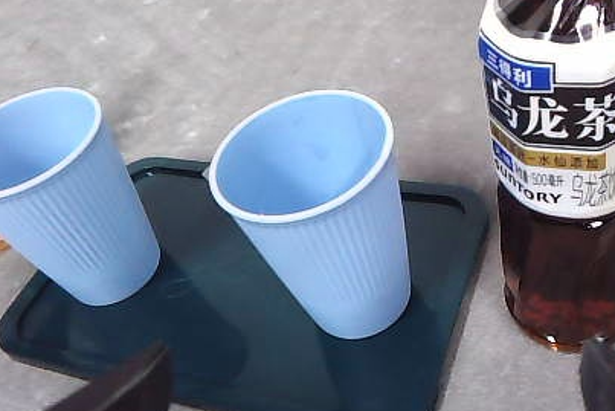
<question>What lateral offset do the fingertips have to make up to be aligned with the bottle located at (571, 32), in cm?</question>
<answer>6cm to the right.</answer>
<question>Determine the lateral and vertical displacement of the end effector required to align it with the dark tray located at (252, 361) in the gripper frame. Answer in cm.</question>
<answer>6cm to the left, 13cm down.</answer>
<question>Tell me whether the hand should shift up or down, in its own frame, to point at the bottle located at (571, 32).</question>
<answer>Up.</answer>
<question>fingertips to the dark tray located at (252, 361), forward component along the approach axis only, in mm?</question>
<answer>Approx. 194mm.</answer>
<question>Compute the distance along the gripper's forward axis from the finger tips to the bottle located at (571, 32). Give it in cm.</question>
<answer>Approx. 11cm.</answer>
